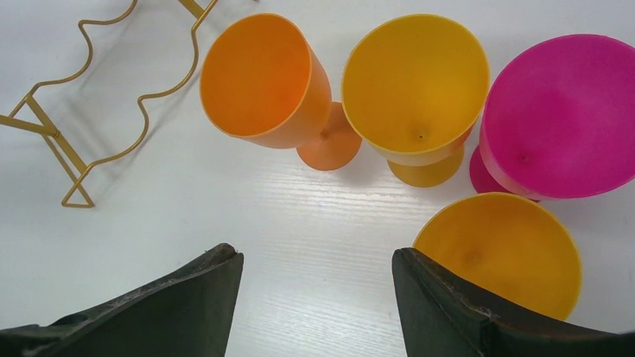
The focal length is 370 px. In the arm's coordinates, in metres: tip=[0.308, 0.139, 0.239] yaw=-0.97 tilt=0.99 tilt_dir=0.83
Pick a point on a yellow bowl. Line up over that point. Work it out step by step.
Yellow bowl: at (493, 237)
Spot straight below the gripper: (393, 241)
Gap right in the image ≈ 0.078 m
Gap up in the image ≈ 0.006 m
Image right, in the arm's axes = (cos(yaw), sin(yaw)) = (cos(-0.97), sin(-0.97)) = (0.565, -0.825)
Image up, in the arm's axes = (-sin(yaw), cos(yaw)) = (0.825, 0.565)
Move = gap right * image right + gap up * image up = 0.078 * (0.565, -0.825) + 0.006 * (0.825, 0.565) = (0.049, -0.061) m
Target = tip + move = (0.308, 0.139) + (0.049, -0.061) = (0.357, 0.078) m
Distance to move = sqrt(0.049^2 + (-0.061)^2) = 0.078 m
Already lined up (within 0.02 m)? 0.078 >= 0.02, so no
